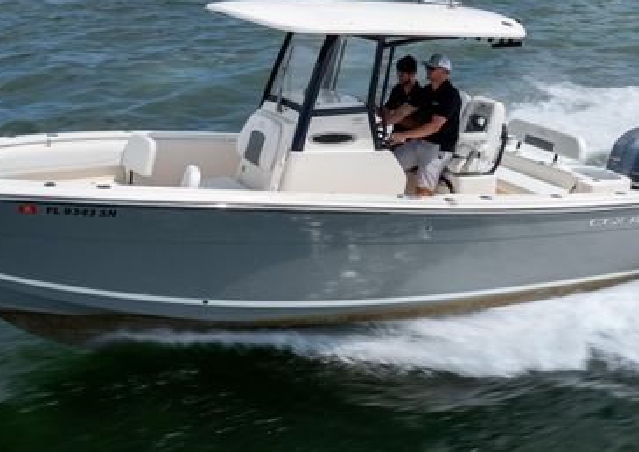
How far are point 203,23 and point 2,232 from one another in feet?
46.1

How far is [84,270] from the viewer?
7453mm

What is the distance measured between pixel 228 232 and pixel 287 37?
1.79m

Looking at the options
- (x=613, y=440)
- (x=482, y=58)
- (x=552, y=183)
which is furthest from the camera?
(x=482, y=58)

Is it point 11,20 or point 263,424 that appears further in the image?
point 11,20

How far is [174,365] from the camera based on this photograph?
8.26 m

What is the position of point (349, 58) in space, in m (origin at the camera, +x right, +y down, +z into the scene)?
(0.23, -1.28, 8.08)

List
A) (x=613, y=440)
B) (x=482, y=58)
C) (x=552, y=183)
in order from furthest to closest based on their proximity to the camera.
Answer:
(x=482, y=58) > (x=552, y=183) > (x=613, y=440)

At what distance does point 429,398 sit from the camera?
8.03 metres

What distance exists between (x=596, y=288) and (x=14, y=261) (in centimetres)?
490

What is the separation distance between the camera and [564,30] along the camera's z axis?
20795 mm

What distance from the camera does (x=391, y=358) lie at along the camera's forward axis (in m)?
8.40

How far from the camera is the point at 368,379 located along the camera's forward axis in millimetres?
8207

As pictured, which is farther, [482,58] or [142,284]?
[482,58]

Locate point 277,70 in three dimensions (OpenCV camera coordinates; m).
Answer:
(-0.33, -1.23, 8.34)

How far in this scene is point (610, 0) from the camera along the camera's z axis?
81.7 feet

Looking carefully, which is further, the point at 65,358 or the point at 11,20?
the point at 11,20

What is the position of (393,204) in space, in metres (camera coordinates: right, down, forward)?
(0.53, -0.16, 7.65)

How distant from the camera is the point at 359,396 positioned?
26.2 feet

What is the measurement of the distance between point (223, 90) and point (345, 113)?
7950 millimetres

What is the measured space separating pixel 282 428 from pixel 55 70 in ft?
34.4

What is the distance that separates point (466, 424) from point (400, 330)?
1150mm

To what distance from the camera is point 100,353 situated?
8.37 metres
